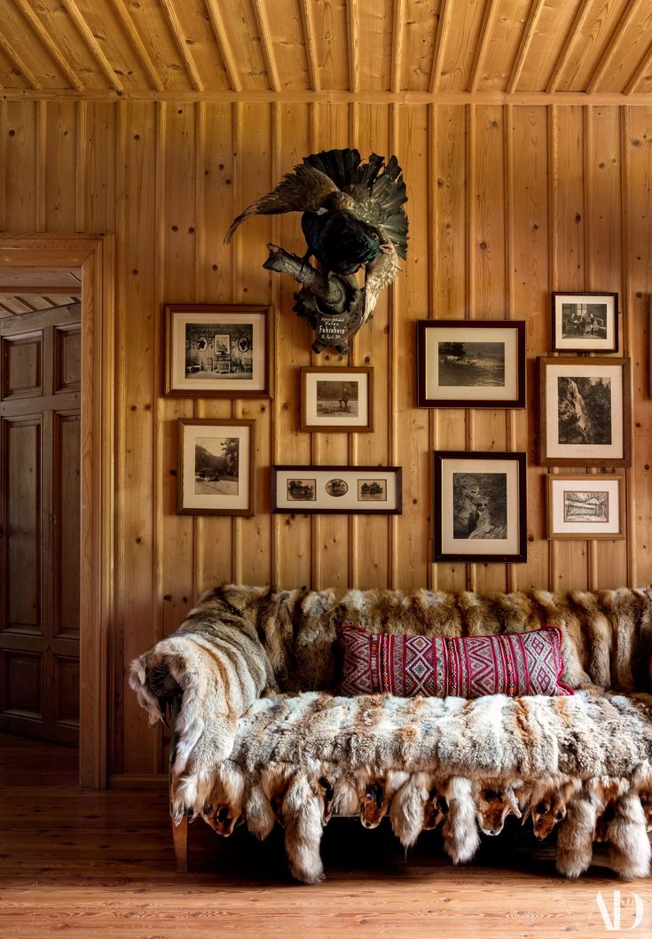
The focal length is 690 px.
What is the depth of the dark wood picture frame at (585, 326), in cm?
315.4
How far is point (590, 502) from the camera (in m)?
3.139
